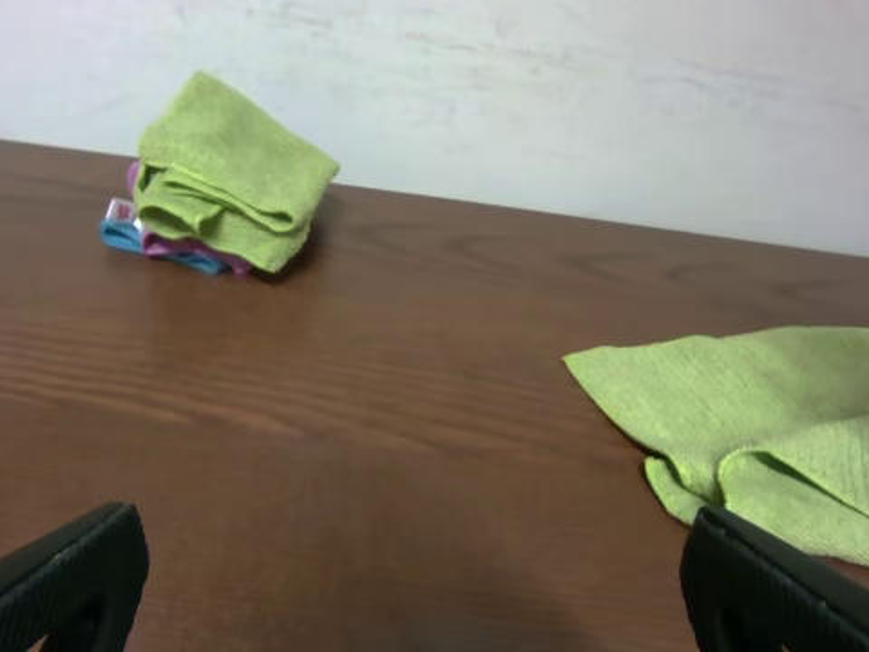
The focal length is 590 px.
What's the minimum gripper opening that fits around the green cloth at (234, 178)? (in centimeters) Round it.

roughly 13 cm

